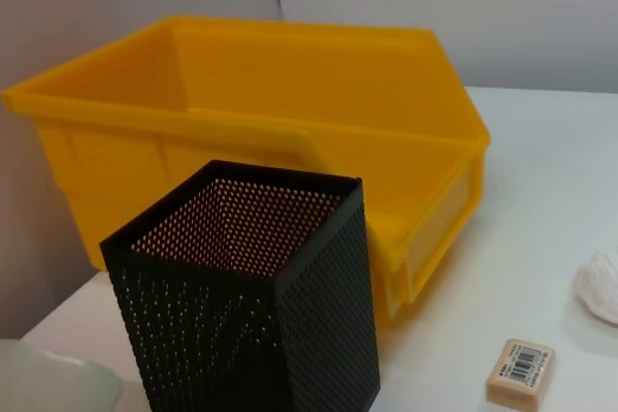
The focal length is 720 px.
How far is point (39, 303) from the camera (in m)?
0.446
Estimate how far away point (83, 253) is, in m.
0.477
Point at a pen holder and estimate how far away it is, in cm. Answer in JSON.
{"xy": [251, 330], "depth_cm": 24.0}
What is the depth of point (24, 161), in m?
0.424
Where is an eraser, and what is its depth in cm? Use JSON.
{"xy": [520, 374], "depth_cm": 31.5}
